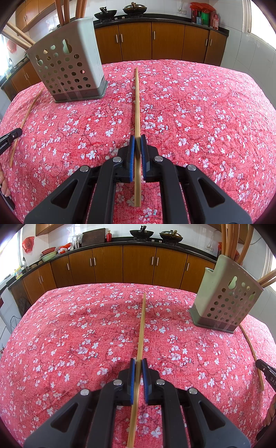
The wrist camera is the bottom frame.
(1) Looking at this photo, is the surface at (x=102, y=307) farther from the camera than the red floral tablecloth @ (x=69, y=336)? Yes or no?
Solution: yes
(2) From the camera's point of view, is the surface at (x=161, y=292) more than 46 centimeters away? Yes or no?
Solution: no
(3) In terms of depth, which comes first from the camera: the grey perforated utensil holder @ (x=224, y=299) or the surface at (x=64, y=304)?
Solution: the grey perforated utensil holder @ (x=224, y=299)
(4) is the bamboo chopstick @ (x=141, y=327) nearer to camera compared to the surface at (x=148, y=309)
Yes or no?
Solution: yes
